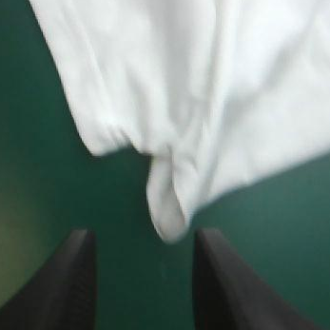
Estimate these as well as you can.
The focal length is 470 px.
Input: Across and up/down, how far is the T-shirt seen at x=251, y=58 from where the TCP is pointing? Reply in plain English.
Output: Centering the claw on the T-shirt seen at x=251, y=58 means moving it 58 millimetres to the right and 23 millimetres up.
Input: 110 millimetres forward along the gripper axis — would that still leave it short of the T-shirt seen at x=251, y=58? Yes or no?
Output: Yes.
